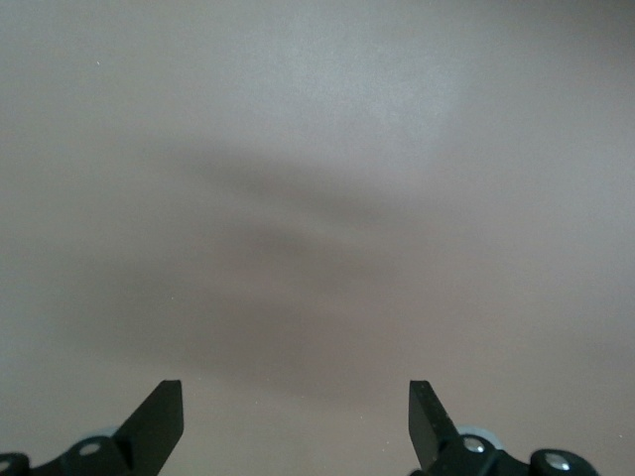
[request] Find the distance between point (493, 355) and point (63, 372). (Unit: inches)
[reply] 23.4in
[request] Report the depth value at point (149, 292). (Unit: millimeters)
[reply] 495mm
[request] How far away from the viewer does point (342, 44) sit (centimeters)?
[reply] 41.1cm
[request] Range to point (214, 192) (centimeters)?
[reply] 45.8cm
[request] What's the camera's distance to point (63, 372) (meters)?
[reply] 0.532m
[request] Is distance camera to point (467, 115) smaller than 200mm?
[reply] no
